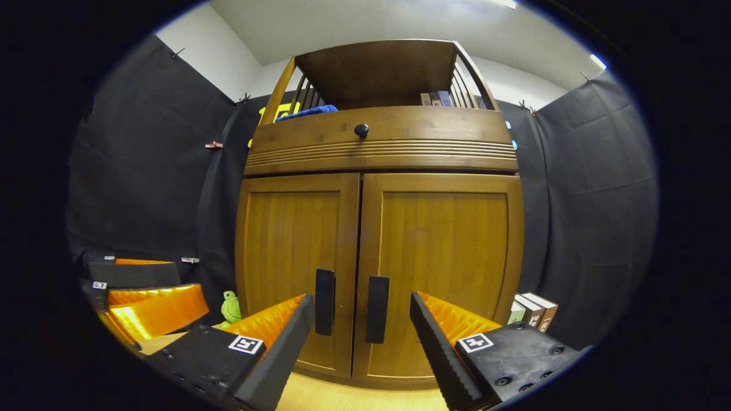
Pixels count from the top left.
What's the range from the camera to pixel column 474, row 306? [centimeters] 26.2 centimetres
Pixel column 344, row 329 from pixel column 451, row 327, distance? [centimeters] 30.8 centimetres
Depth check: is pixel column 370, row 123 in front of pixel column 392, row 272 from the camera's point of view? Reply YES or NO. NO
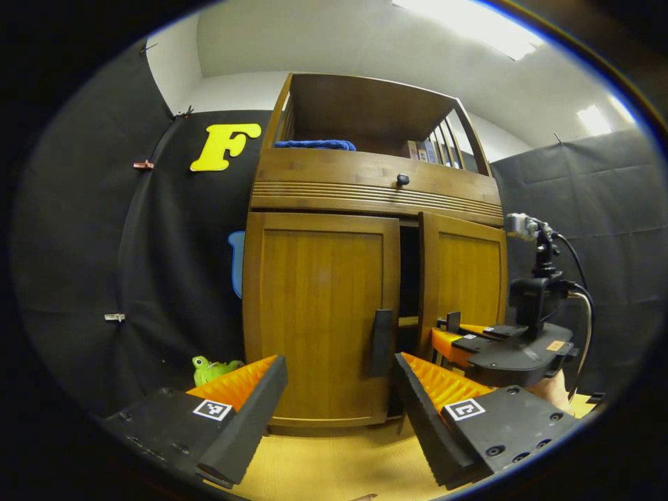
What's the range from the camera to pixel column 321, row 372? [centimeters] 35.7 centimetres
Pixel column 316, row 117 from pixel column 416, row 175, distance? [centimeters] 59.8 centimetres
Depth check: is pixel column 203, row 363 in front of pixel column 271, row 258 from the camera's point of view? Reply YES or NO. NO
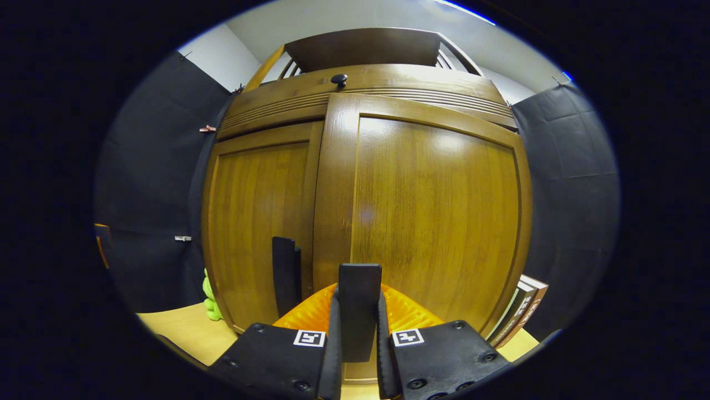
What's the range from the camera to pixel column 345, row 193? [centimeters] 16.8 centimetres
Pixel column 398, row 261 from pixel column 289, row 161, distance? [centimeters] 20.9 centimetres
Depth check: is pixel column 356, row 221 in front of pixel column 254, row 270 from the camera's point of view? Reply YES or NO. YES
